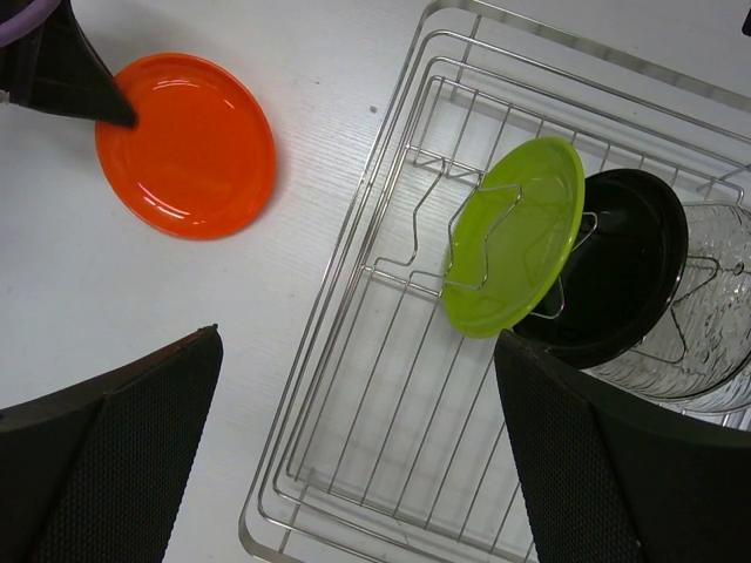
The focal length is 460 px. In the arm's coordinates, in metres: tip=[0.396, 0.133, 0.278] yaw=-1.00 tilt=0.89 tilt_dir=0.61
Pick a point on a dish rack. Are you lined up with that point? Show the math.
Dish rack: at (353, 235)
Where the gripper would land, going straight down: (380, 308)
Offset right in the picture ≈ -0.025 m
Offset up in the picture ≈ 0.065 m
Picture right, in the arm's axes = (cos(yaw), sin(yaw)) = (cos(-1.00), sin(-1.00)) = (0.540, -0.841)
Picture up, in the arm's axes = (-sin(yaw), cos(yaw)) = (0.841, 0.540)
Move = offset right × picture right + offset up × picture up = -0.025 × (0.540, -0.841) + 0.065 × (0.841, 0.540) = (0.041, 0.056) m
Goal = tip + move = (0.396, 0.133) + (0.041, 0.056) = (0.437, 0.189) m
Length of the move = √(0.041² + 0.056²) = 0.069 m
Lined up (within 0.02 m)? 0.069 ≥ 0.02, so no
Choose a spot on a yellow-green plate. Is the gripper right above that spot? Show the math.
Yellow-green plate: at (516, 235)
Where the gripper would land, going straight down: (380, 308)
Offset right in the picture ≈ 0.096 m
Offset up in the picture ≈ 0.055 m
Picture right, in the arm's axes = (cos(yaw), sin(yaw)) = (cos(-1.00), sin(-1.00)) = (0.540, -0.841)
Picture up, in the arm's axes = (-sin(yaw), cos(yaw)) = (0.841, 0.540)
Move = offset right × picture right + offset up × picture up = 0.096 × (0.540, -0.841) + 0.055 × (0.841, 0.540) = (0.098, -0.051) m
Goal = tip + move = (0.396, 0.133) + (0.098, -0.051) = (0.494, 0.082) m
Length of the move = √(0.098² + (-0.051)²) = 0.110 m
Lined up (within 0.02 m)? 0.110 ≥ 0.02, so no
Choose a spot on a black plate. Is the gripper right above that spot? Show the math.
Black plate: at (628, 259)
Where the gripper would land, going straight down: (380, 308)
Offset right in the picture ≈ 0.166 m
Offset up in the picture ≈ 0.038 m
Picture right, in the arm's axes = (cos(yaw), sin(yaw)) = (cos(-1.00), sin(-1.00)) = (0.540, -0.841)
Picture up, in the arm's axes = (-sin(yaw), cos(yaw)) = (0.841, 0.540)
Move = offset right × picture right + offset up × picture up = 0.166 × (0.540, -0.841) + 0.038 × (0.841, 0.540) = (0.122, -0.119) m
Goal = tip + move = (0.396, 0.133) + (0.122, -0.119) = (0.518, 0.014) m
Length of the move = √(0.122² + (-0.119)²) = 0.170 m
Lined up (within 0.02 m)? 0.170 ≥ 0.02, so no
